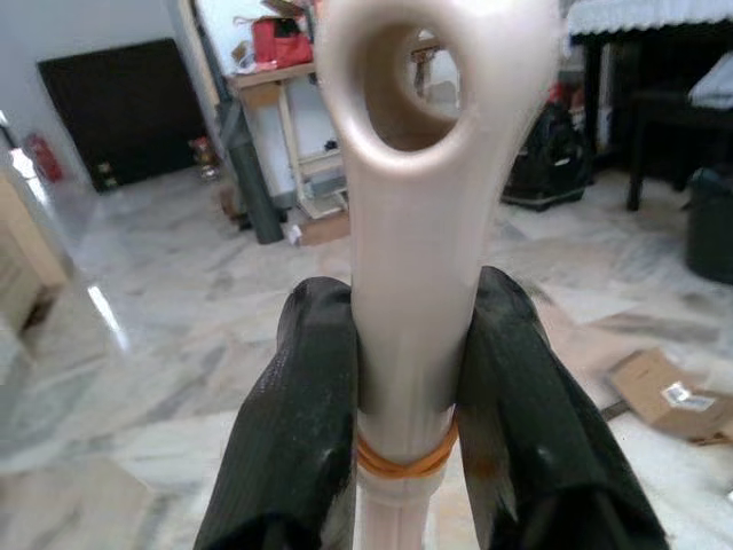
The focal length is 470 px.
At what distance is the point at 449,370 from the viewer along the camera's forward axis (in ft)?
0.269

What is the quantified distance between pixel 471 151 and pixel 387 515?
9.2 cm

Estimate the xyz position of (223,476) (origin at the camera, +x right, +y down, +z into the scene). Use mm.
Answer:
(-20, 28, 64)

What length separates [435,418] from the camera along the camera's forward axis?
0.090m

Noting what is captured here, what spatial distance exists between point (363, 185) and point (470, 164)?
0.014 meters

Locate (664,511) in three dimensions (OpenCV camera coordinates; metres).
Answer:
(0.524, 0.423, 0.836)

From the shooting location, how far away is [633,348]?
3.886ft

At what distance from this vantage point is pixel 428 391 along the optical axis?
0.274ft

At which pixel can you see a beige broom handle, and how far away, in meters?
(412, 230), 0.064 meters

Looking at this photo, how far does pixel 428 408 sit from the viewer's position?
0.285 ft

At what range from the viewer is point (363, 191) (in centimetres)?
6.5

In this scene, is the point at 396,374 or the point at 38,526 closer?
the point at 396,374

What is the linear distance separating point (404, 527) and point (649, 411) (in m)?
1.069

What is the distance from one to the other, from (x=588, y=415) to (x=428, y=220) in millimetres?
34

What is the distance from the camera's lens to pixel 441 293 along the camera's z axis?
0.229ft

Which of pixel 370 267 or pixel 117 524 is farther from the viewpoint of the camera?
pixel 117 524

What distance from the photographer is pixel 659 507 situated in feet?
2.767
